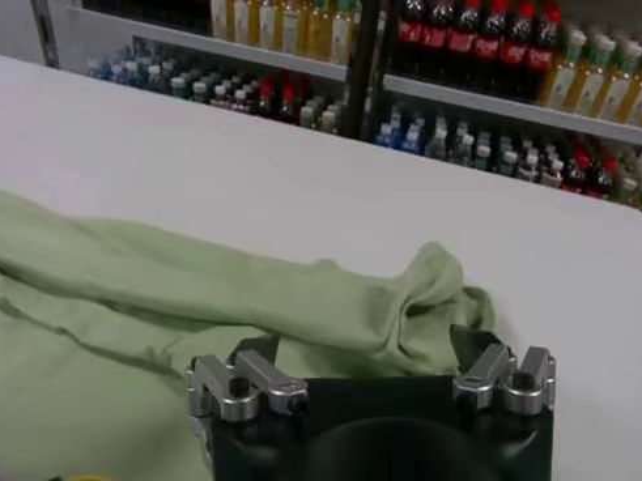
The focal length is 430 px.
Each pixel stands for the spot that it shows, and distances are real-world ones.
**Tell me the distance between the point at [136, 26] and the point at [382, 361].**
About 139.8 cm, straight-line.

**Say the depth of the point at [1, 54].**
225.5 cm or so.

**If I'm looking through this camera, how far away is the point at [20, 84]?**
Roughly 61.8 cm.

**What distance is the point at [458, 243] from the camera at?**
It's 42.6 cm away.

